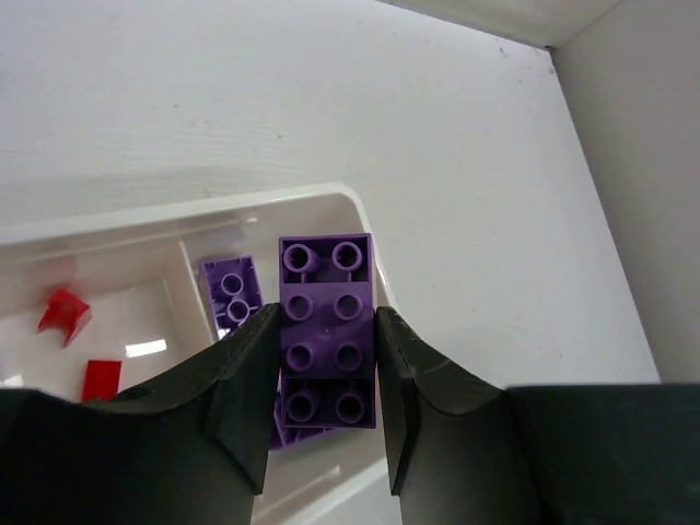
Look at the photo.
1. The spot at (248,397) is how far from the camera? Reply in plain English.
Close to 3.9 in.
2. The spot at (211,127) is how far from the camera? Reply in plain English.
Close to 11.9 in.
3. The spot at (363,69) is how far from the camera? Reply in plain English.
Close to 15.5 in.
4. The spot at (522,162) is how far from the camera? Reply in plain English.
Close to 19.2 in.
